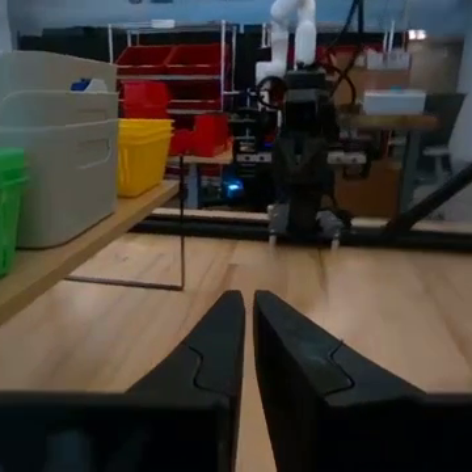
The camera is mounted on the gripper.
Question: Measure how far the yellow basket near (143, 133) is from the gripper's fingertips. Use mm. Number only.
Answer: 351

